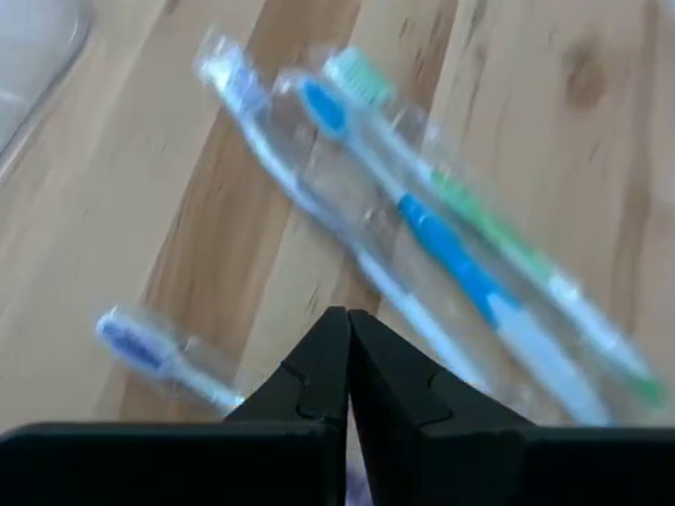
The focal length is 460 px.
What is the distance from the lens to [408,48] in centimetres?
21.2

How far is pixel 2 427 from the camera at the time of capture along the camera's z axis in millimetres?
145

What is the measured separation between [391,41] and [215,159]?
3.91 inches

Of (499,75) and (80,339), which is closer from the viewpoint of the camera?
(80,339)

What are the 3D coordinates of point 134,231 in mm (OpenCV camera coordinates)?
(-79, -9, 172)

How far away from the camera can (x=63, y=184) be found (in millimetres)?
174

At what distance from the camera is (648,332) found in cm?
18.4

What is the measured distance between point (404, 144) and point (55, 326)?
0.504 ft

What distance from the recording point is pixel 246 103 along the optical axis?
0.190m

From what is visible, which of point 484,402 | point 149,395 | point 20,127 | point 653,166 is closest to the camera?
point 484,402

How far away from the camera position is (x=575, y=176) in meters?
0.201

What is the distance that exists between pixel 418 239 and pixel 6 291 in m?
0.157

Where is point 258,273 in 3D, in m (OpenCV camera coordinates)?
(-0.031, 0.008, 0.172)

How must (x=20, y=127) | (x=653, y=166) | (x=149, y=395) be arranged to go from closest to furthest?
(x=149, y=395) < (x=20, y=127) < (x=653, y=166)

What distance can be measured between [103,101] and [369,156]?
0.116 meters

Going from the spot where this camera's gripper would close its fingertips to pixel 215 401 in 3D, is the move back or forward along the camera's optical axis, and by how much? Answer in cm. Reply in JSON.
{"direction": "forward", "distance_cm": 4.5}

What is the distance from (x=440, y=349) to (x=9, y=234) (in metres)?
0.169

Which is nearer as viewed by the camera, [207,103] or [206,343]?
[206,343]

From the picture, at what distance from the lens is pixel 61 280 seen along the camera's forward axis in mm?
162

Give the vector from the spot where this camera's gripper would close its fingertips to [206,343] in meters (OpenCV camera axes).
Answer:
(-0.050, 0.013, 0.052)

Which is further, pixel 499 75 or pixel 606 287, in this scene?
pixel 499 75

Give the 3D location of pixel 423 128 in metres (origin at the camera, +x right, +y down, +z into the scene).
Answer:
(0.037, -0.054, 0.200)

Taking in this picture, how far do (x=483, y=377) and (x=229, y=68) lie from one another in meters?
0.164

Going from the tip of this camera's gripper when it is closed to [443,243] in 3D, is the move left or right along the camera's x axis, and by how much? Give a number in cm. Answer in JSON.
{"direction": "right", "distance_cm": 3.8}

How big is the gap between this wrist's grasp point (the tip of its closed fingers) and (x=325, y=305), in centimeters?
6.2

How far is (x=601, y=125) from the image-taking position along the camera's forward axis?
0.210 meters

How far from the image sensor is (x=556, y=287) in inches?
7.05
